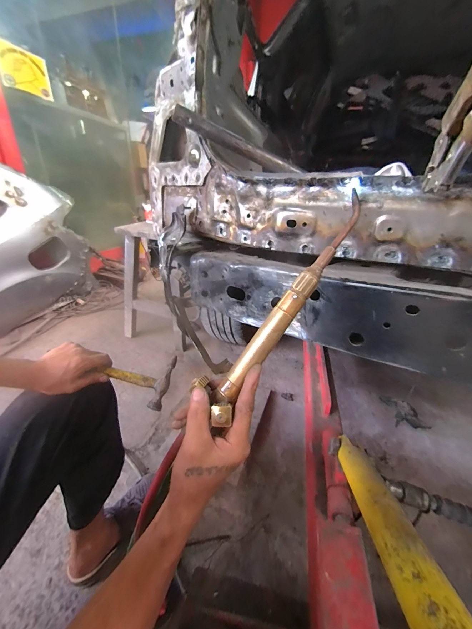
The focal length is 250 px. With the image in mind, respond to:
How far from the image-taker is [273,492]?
75.8cm

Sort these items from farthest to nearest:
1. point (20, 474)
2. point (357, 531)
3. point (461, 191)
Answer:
1. point (357, 531)
2. point (20, 474)
3. point (461, 191)

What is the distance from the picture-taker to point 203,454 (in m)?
0.26

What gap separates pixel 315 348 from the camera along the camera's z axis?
3.492 feet

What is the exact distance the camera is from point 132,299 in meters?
1.27

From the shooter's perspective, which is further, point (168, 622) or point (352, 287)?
point (168, 622)

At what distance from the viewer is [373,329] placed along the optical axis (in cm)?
33.6

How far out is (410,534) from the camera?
29.9 cm

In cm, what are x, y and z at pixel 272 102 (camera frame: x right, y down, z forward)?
(17.3, -98.9, 117.1)

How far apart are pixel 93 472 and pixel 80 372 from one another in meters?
0.23

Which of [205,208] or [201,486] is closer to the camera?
[201,486]

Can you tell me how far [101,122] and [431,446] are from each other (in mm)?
2985

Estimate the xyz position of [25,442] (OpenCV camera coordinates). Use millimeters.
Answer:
(-345, 209, 411)

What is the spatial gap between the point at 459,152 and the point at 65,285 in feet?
6.00

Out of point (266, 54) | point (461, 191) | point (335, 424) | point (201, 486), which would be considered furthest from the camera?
point (266, 54)

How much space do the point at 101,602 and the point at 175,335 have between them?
1.09 meters

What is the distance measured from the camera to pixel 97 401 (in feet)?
1.55

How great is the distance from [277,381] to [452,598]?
0.95 metres

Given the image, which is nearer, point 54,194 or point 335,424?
point 335,424

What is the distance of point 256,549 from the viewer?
0.64 metres

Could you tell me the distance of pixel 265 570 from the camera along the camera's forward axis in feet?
1.97

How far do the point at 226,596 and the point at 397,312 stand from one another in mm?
613

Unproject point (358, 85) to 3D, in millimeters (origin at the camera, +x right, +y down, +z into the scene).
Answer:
(695, -1293, 1414)
